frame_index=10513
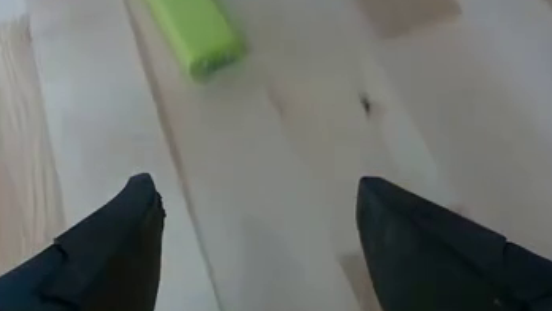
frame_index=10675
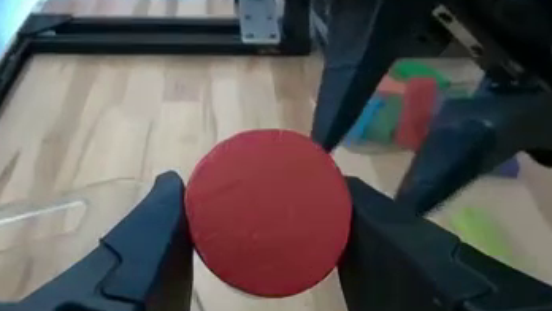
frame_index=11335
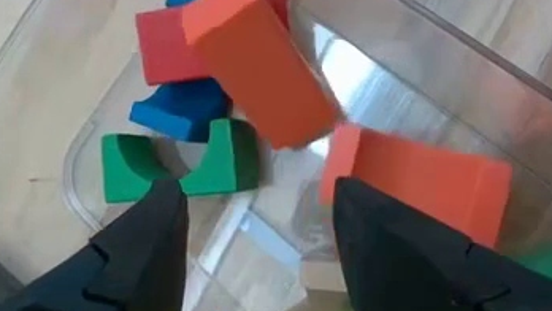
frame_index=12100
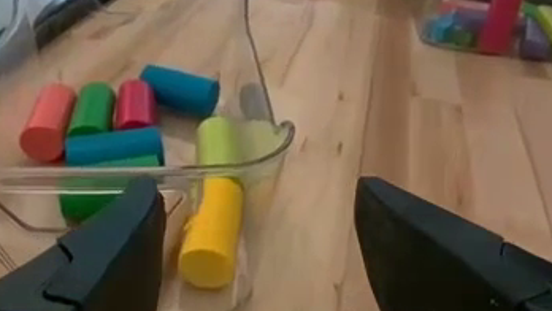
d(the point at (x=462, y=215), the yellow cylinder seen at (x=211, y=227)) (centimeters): 17.3
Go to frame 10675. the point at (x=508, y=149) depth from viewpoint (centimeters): 21.2
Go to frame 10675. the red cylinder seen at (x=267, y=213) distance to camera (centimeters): 9.4
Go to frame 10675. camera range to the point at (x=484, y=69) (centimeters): 22.6
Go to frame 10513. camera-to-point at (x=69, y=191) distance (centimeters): 18.8
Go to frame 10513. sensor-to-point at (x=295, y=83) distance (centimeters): 20.7
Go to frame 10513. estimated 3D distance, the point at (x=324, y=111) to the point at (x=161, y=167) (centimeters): 6.6
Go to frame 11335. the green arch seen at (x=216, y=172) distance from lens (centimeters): 20.8
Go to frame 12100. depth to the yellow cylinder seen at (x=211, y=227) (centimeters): 27.9
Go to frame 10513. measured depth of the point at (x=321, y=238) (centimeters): 18.4
